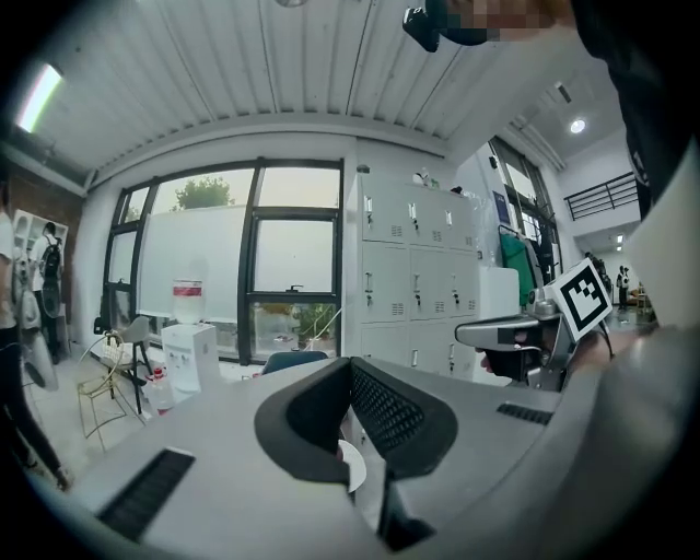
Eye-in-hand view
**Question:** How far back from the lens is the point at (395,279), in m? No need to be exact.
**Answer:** 0.94 meters

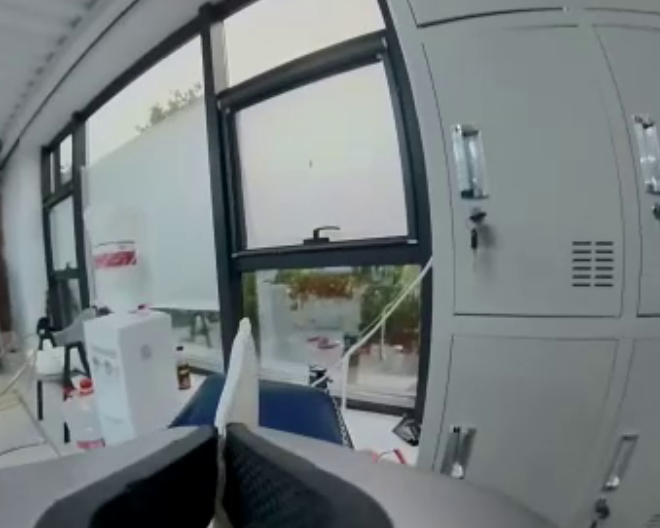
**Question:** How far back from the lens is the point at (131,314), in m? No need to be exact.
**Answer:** 1.02 meters

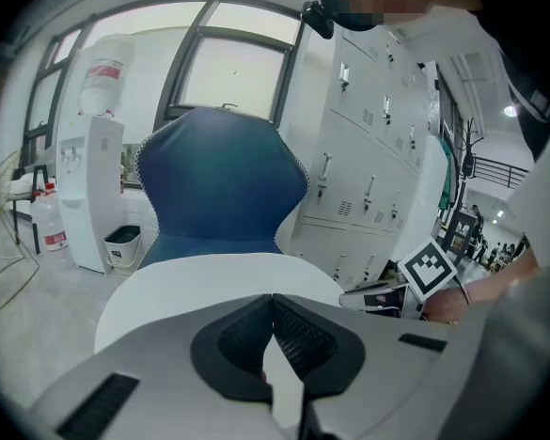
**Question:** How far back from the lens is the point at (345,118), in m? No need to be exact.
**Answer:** 0.51 meters

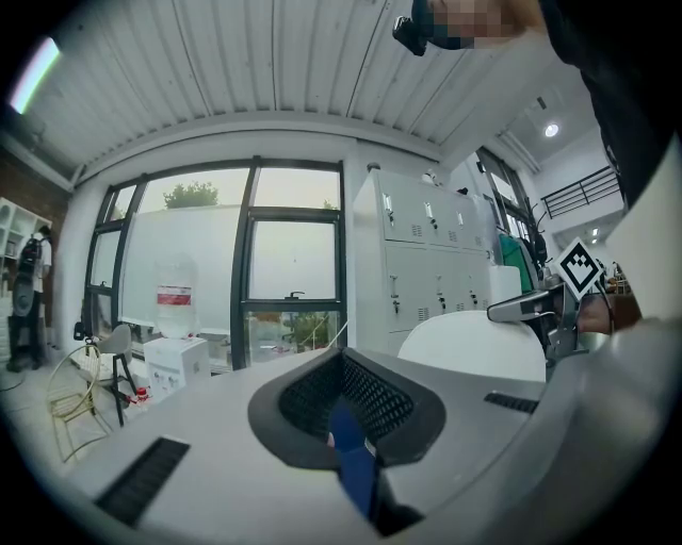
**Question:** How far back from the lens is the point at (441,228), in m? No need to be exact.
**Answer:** 0.91 meters

